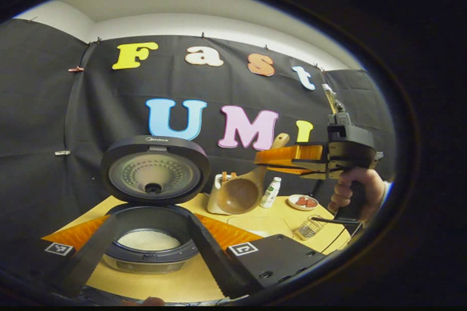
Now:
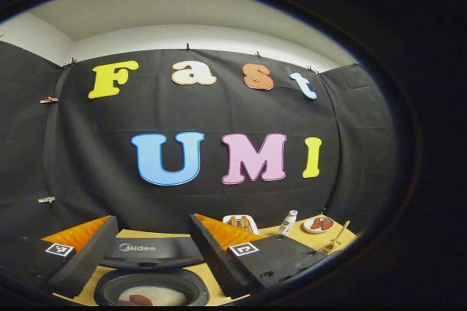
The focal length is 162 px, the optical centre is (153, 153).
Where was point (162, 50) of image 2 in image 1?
[179, 36]
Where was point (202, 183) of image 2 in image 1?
[201, 144]
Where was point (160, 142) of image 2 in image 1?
[169, 106]
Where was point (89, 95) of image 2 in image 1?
[113, 67]
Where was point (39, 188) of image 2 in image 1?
[58, 141]
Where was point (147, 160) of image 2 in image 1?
[157, 118]
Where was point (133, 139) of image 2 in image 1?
[147, 102]
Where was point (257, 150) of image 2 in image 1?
[251, 122]
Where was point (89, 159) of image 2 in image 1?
[107, 117]
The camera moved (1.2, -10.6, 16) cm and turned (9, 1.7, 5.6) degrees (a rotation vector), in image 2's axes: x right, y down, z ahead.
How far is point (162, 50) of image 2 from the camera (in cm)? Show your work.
Same point in image 1: (179, 36)
Lens distortion: too large to triangulate
Estimated depth ≈ 77.1 cm
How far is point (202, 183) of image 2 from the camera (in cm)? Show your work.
Same point in image 1: (201, 144)
Lens distortion: too large to triangulate
Estimated depth ≈ 73.7 cm
